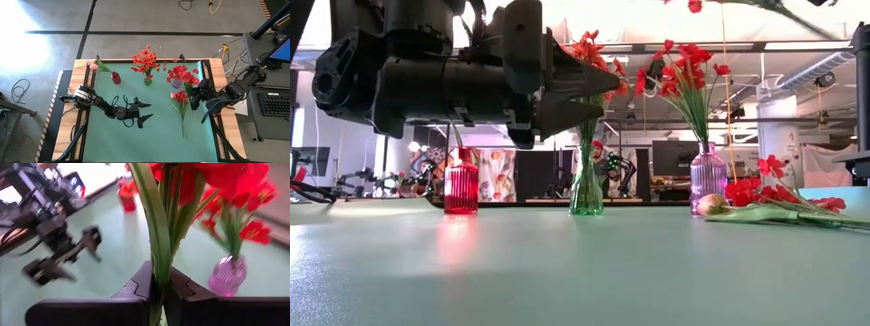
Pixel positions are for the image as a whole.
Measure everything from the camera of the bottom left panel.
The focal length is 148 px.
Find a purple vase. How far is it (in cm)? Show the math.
Position in the image: (226, 275)
Edge pixels: (215, 266), (241, 283)
Span in the image = sqrt((241 - 215)^2 + (283 - 266)^2) = 31 px
Physical span: about 6.2 cm
Depth = focal length * physical span / span in the image = 148 * 6.2 / 31 = 29.6 cm
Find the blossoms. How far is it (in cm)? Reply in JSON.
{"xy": [213, 176], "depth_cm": 7.6}
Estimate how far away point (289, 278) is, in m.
0.345
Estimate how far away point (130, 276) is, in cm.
44.0
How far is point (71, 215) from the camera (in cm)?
70.3
